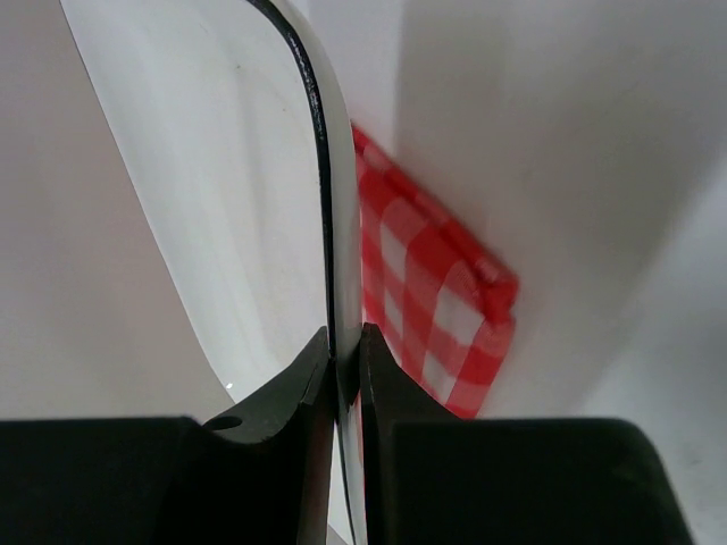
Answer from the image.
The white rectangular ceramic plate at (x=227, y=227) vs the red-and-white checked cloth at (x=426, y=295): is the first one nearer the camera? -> yes
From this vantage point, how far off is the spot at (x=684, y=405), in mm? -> 172 millimetres
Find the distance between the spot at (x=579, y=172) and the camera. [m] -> 0.172 metres
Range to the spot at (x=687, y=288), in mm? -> 154 millimetres
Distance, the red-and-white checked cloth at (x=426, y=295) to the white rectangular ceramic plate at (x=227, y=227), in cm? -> 11.7 centimetres
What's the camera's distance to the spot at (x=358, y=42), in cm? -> 26.7 centimetres
